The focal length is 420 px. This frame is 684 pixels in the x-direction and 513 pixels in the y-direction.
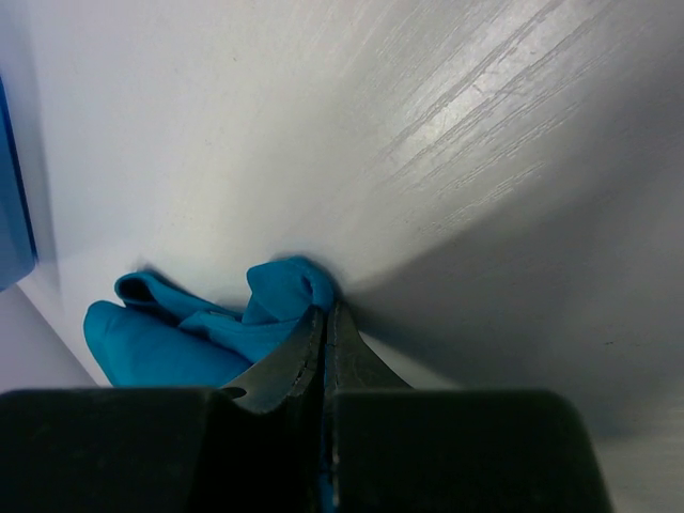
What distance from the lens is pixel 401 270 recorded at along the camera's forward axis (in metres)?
0.12

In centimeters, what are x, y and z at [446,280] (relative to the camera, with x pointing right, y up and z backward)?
(2.6, -0.5, -10.9)

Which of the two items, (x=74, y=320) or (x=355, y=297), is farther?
(x=74, y=320)

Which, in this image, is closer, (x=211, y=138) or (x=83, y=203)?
(x=211, y=138)

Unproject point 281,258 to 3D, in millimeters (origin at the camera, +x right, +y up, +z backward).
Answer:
(-23, 1, -153)

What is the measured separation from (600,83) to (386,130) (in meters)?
0.04

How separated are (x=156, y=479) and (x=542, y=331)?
0.299 feet

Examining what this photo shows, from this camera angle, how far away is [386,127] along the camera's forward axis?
0.10 metres

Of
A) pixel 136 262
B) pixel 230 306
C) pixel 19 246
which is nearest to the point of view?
pixel 230 306

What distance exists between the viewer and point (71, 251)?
345mm

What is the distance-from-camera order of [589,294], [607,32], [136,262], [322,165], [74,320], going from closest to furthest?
[607,32] → [589,294] → [322,165] → [136,262] → [74,320]

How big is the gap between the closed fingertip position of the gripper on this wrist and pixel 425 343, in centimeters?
3.8

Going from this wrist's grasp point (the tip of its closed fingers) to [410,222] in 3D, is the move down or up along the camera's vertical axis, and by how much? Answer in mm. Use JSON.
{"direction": "up", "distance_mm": 29}

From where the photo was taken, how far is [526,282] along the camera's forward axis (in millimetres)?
95

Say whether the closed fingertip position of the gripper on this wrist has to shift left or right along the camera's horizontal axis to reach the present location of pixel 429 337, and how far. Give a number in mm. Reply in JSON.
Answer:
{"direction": "right", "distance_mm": 30}

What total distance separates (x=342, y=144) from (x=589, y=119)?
0.187 feet

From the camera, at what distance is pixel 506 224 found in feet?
0.30

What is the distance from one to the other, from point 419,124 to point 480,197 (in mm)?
21

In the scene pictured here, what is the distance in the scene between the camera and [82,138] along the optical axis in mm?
214

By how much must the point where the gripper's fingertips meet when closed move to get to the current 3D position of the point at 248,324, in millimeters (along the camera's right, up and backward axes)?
(-35, -8, -30)

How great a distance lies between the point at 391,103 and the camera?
0.309 feet

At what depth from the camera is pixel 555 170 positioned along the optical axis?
3.12 inches

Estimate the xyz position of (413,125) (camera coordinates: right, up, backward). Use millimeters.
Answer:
(15, 30, -94)

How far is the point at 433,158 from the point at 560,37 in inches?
1.31

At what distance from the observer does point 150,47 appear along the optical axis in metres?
0.14

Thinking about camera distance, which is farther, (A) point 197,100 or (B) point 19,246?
(B) point 19,246

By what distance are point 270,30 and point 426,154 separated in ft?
0.17
